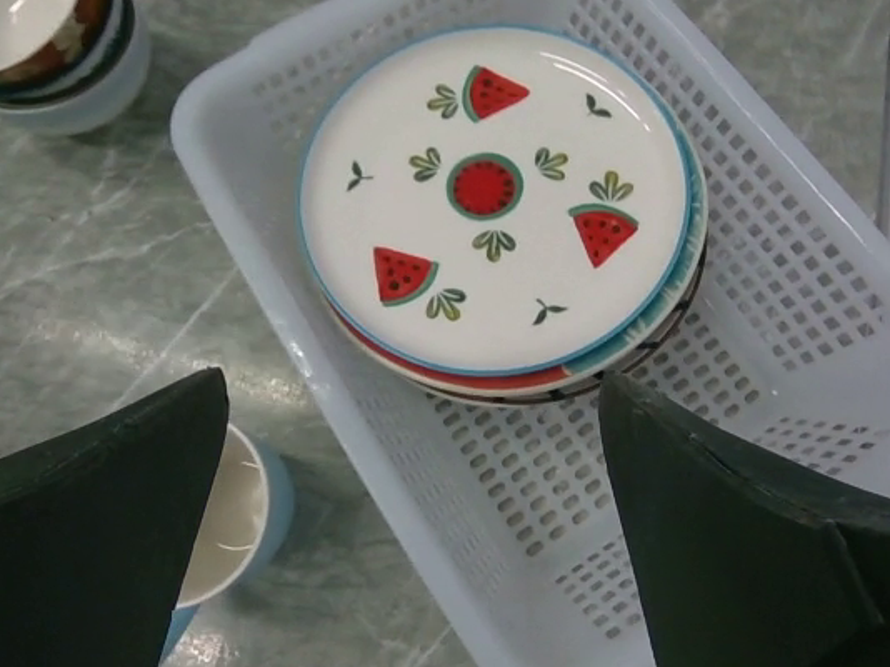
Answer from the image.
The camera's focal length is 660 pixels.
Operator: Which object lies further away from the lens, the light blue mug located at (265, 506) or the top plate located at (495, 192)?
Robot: top plate
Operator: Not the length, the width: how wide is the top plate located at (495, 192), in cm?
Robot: 20.4
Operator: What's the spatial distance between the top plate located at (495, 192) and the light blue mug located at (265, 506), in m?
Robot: 0.196
